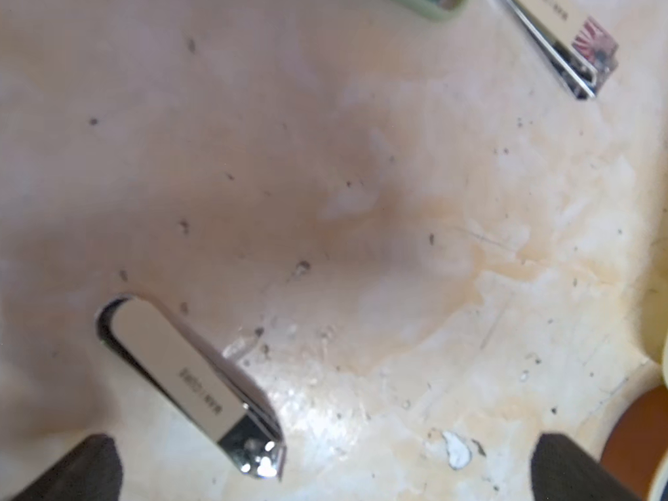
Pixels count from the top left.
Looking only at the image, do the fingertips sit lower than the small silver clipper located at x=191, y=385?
yes
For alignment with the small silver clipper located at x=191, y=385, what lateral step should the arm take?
left 30mm
